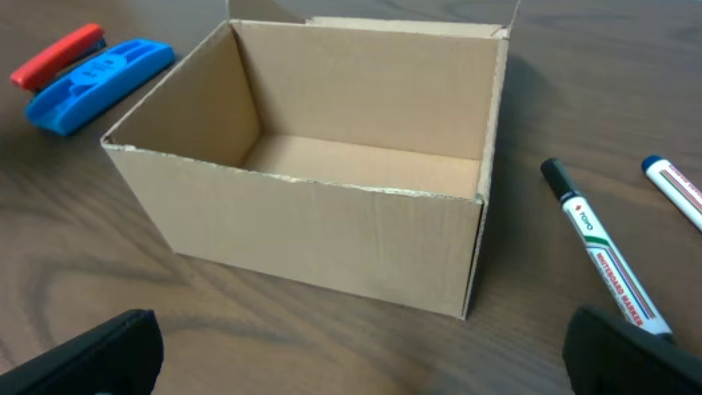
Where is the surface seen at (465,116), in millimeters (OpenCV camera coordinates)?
(78, -55, 293)

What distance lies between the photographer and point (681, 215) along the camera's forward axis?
0.886 ft

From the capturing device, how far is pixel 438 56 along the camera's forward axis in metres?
0.27

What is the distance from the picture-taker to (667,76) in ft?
1.21

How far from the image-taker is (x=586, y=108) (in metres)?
0.35

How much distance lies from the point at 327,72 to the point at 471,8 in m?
0.29

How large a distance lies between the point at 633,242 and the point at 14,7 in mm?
826

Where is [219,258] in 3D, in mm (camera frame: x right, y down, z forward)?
(-82, 38, 273)

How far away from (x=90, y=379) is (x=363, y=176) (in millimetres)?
251

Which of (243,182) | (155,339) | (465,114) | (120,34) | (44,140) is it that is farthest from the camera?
(120,34)

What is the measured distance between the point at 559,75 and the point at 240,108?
0.929 feet

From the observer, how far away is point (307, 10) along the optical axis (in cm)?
52.8

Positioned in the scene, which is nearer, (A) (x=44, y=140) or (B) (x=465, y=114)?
(B) (x=465, y=114)

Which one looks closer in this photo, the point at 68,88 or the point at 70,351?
the point at 70,351

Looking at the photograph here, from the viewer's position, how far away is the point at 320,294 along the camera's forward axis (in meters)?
0.26

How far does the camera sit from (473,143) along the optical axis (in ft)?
1.00

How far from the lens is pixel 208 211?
231 millimetres

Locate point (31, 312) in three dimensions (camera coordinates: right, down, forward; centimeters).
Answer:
(-19.5, 7.1, 26.8)

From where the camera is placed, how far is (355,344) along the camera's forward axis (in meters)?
0.23

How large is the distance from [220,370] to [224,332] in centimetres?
2.1

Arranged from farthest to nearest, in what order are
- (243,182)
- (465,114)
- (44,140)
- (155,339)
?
1. (44,140)
2. (465,114)
3. (243,182)
4. (155,339)

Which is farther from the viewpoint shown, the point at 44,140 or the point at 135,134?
the point at 44,140

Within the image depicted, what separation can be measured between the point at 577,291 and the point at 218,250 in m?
0.21
